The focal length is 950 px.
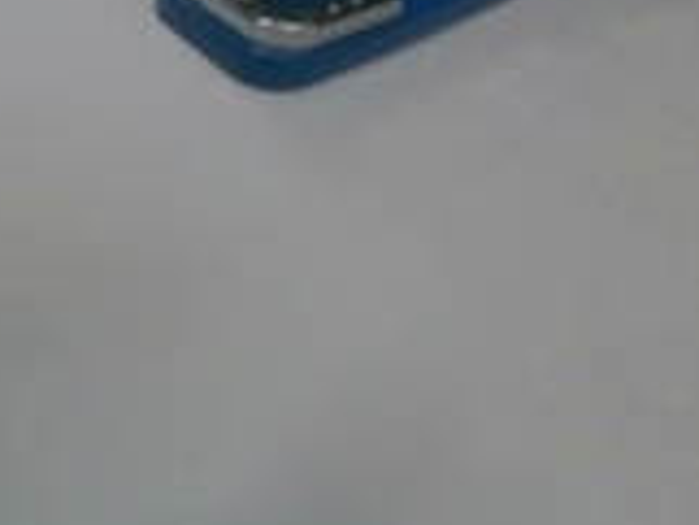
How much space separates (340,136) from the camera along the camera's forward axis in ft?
0.783

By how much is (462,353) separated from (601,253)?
0.166 feet

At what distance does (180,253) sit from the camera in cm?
19.9

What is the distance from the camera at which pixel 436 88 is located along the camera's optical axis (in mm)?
261

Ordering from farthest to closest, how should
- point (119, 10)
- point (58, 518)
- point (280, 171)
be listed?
point (119, 10)
point (280, 171)
point (58, 518)

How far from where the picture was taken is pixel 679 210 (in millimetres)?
244

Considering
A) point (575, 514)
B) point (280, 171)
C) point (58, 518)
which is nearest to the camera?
point (58, 518)

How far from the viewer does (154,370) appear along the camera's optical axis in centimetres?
17.6

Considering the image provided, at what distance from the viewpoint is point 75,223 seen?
199 mm

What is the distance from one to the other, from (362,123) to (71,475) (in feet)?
0.406

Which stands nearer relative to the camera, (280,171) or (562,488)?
(562,488)

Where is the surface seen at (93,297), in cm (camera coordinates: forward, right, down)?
(18.6, -5.2, 0.7)

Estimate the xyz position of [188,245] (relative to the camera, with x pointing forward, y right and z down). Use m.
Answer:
(0.201, -0.035, -0.004)

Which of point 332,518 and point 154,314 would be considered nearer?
point 332,518

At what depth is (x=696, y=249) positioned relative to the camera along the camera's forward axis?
0.770 ft

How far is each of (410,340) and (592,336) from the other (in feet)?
0.132

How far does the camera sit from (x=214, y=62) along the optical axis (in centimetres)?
25.0

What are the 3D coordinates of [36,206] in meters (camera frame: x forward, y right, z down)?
(0.200, -0.069, -0.012)

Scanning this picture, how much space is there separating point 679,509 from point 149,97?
15.1 centimetres

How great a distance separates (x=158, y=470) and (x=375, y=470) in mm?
39

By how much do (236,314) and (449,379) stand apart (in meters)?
0.044

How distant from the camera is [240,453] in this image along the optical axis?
6.61 inches

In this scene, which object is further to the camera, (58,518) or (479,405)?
(479,405)
